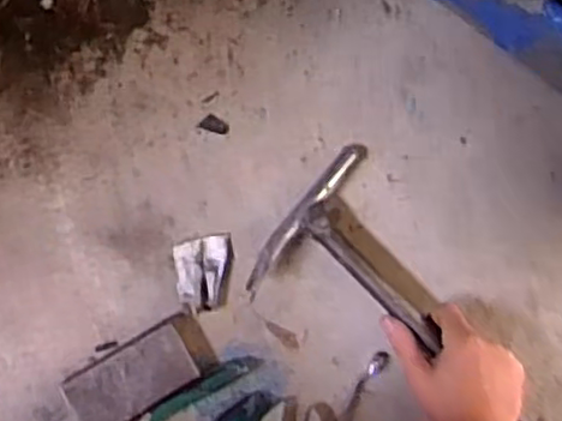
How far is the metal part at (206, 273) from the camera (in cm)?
69.0
